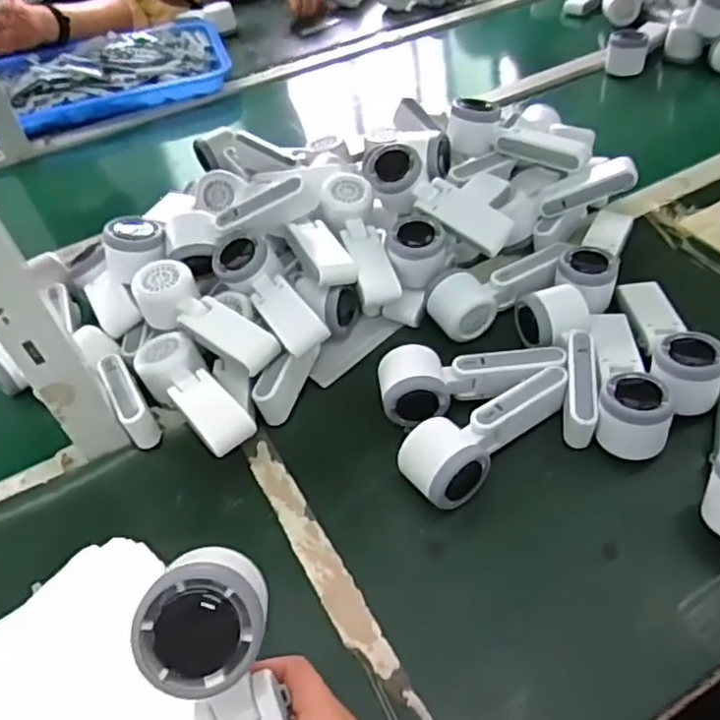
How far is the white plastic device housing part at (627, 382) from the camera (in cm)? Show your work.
Opposite edges: (625, 315), (631, 461)
Real size ~ 13.0 cm
Apparent size = sqrt((631 - 625)**2 + (461 - 315)**2) = 146 px
Focal length ~ 660 px
Distance = focal length * real size / apparent size = 660 * 13.0 / 146 = 58.8 cm
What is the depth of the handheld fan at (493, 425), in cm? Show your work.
Opposite edges: (426, 498), (560, 366)
Real size ~ 16.0 cm
Apparent size = sqrt((560 - 426)**2 + (498 - 366)**2) = 188 px
Distance = focal length * real size / apparent size = 660 * 16.0 / 188 = 56.2 cm
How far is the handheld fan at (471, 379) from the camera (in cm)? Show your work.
Opposite edges: (385, 414), (564, 349)
Real size ~ 17.4 cm
Apparent size = sqrt((564 - 385)**2 + (414 - 349)**2) = 190 px
Distance = focal length * real size / apparent size = 660 * 17.4 / 190 = 60.4 cm
